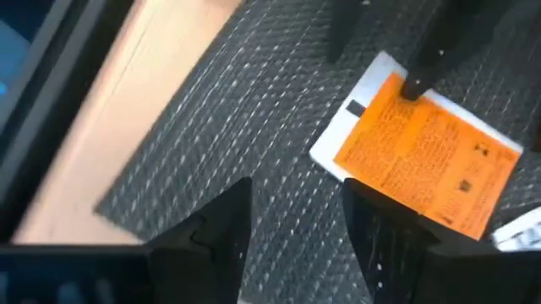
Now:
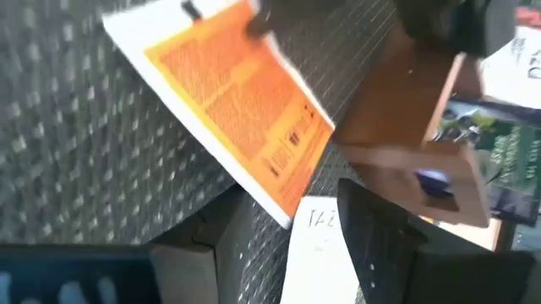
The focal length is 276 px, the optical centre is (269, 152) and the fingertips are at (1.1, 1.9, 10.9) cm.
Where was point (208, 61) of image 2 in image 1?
[376, 146]
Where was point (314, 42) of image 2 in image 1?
[471, 70]
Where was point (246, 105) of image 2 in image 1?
[412, 171]
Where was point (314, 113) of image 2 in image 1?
[490, 147]
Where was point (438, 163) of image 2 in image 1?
out of view
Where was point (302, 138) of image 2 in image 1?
[474, 181]
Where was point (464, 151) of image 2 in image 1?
out of view
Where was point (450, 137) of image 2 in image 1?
out of view
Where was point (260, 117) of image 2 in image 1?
[427, 177]
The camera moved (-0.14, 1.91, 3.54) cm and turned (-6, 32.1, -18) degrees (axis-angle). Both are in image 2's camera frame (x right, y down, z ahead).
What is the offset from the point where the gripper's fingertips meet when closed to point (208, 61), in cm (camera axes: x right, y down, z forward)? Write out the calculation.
In image 1: (376, 146)
Lens distortion: small
Corrected for the turn = (376, 146) rotated by (6, -32.1, 18) degrees = (220, 126)
Disparity in y = 126 - 61 = 65 px
Pixels from centre = 126 - 152 = -26 px
Depth = (focal length × move down - pixels from centre × move ahead) / disparity = (276 × 1.91 - (-26) × 3.54) / 65 = (527.16 - (-92.04)) / 65 = 619.2 / 65 = 9.5 cm
Right of the camera = (x - centre x) × depth / focal length = (208 - 269) × 9.5 / 276 = -2.1 cm
Down from the camera = (y - centre y) × depth / focal length = (61 - 152) × 9.5 / 276 = -3.1 cm
Offset = (right, down, depth) - fingertips = (-2.1, -3.1, 9.5) - (1.1, 1.9, 10.9) = (-3.2, -5.0, -1.4) cm
If I closed now, would that point be between the fingertips? no
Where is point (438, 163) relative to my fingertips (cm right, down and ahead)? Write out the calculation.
In image 1: out of view, so can't triangulate
Estimated depth ≈ 12.5 cm
Right of the camera = (x - centre x) × depth / focal length = (438 - 269) × 12.5 / 276 = 7.7 cm
Down from the camera = (y - centre y) × depth / focal length = (163 - 152) × 12.5 / 276 = 0.5 cm
Offset = (right, down, depth) - fingertips = (7.7, 0.5, 12.5) - (1.1, 1.9, 10.9) = (6.6, -1.4, 1.6) cm
If I closed now, would that point be between the fingertips? no
